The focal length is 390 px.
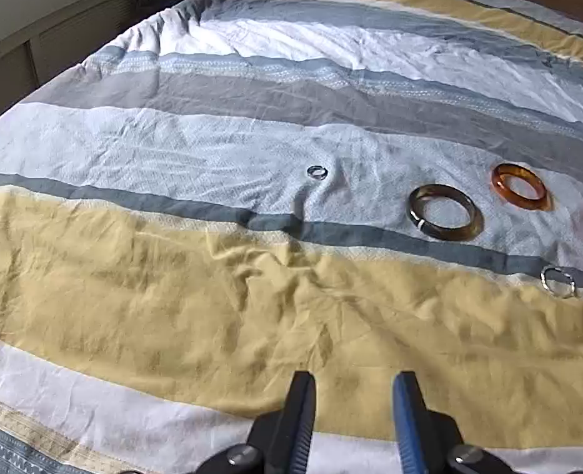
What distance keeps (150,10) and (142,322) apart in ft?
5.909

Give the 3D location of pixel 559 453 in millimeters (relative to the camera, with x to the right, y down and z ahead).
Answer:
(186, 152, 190)

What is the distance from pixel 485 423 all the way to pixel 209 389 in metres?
0.195

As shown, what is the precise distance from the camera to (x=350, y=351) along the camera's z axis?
260 millimetres

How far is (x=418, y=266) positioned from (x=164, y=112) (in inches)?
16.35

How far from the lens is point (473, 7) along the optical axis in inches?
45.39

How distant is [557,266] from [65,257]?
0.489m

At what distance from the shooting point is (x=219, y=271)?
1.033 ft

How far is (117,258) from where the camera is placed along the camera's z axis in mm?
323

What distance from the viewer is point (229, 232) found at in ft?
1.140

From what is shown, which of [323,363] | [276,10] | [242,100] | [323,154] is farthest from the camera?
[276,10]

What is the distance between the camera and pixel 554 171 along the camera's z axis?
440 mm

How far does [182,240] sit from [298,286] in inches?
4.63

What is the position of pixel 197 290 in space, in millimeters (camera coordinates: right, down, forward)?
(-77, 42, 304)

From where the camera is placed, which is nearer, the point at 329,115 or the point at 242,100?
the point at 329,115

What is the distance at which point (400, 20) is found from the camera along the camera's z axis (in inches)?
38.73

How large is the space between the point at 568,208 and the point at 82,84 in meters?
0.831

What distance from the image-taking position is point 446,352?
0.258m

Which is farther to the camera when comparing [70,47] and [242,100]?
[70,47]

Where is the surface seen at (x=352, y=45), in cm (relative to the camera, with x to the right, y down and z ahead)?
(11.7, -42.0, 75.9)

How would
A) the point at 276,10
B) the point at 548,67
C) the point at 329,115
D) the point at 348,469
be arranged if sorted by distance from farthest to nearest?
the point at 276,10
the point at 548,67
the point at 329,115
the point at 348,469

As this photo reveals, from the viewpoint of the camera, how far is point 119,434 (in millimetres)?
217

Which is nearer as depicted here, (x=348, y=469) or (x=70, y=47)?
(x=348, y=469)
